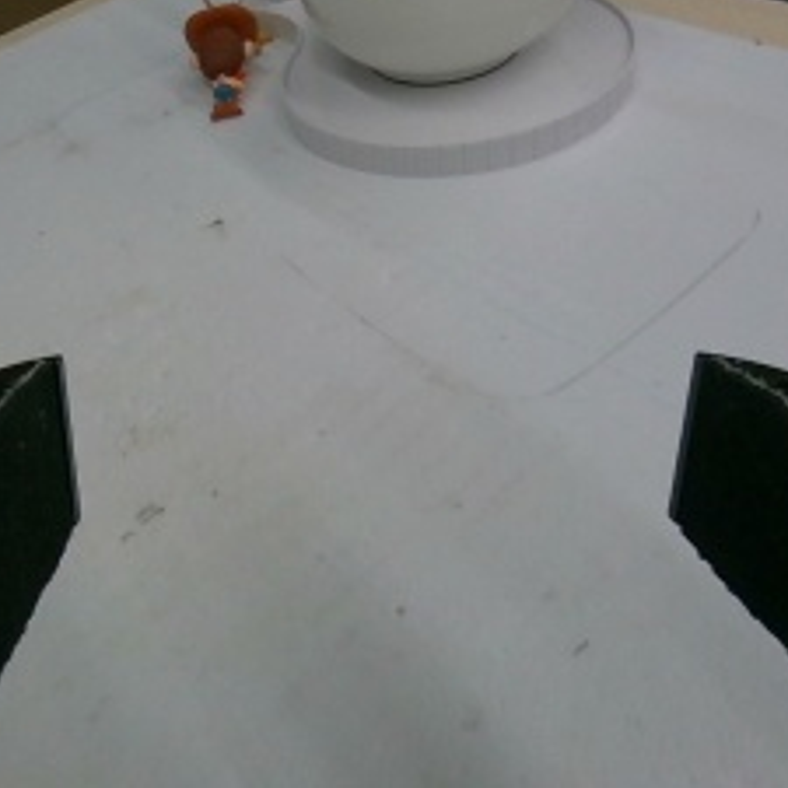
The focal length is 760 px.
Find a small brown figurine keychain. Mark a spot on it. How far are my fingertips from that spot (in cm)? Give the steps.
Where the fingertips would meet: pixel (353, 411), depth ~ 11.2 cm
Small brown figurine keychain: pixel (225, 36), depth ~ 40.7 cm
Ahead = object depth - fingertip depth = 40.7 - 11.2 = 29.5 cm
Right of the fingertips ~ -4.5 cm
Down from the fingertips ~ -18.3 cm
Total distance = sqrt(ahead**2 + right**2 + down**2) = sqrt(29.5**2 + (-4.5)**2 + (-18.3)**2) = 35.0 cm
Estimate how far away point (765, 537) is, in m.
0.084
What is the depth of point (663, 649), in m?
0.177
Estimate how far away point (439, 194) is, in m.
0.314
